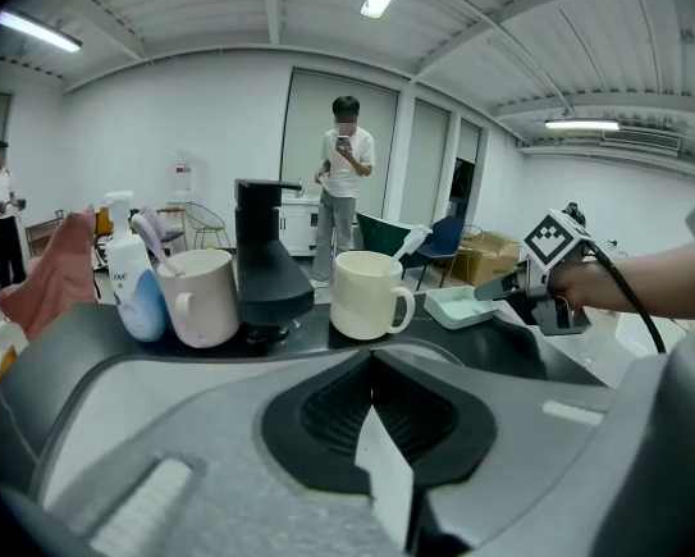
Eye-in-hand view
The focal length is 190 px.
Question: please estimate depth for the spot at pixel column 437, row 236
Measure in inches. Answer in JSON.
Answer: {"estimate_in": 80.8}

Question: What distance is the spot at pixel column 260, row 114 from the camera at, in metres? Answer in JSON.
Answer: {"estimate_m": 1.790}

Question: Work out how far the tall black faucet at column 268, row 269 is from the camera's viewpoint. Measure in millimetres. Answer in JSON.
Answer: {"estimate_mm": 132}

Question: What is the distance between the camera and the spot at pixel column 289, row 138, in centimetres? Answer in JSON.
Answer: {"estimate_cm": 210.1}

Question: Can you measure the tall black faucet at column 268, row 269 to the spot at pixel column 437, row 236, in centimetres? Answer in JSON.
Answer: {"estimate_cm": 226.2}

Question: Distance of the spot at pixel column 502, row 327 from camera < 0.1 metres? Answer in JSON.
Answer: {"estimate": false}

